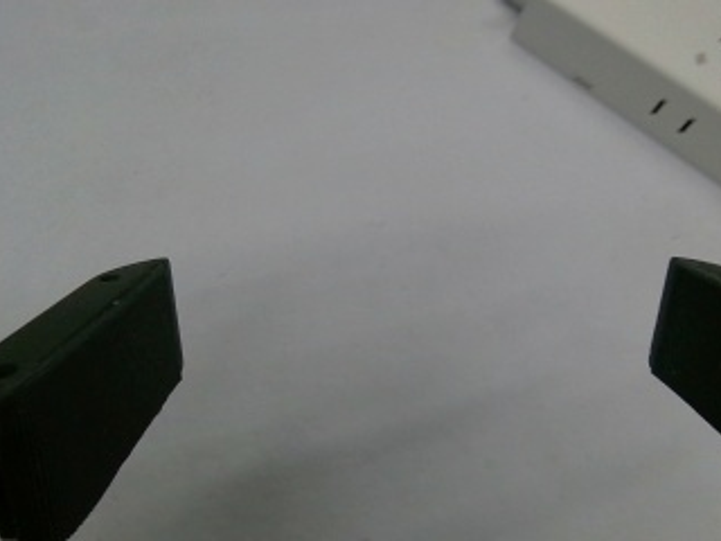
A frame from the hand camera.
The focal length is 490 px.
How far into the scene is point (291, 314), counting from the camera? Roughly is fine.
I'd estimate 6 inches.
I want the one farther from the camera, point (303, 488) or point (291, 84).
I think point (291, 84).
Point (327, 323) — depth? Roughly is fine.
About 6 inches.
What's the distance from my viewpoint to point (93, 445)? Roughly is fine.
That's 3 inches.
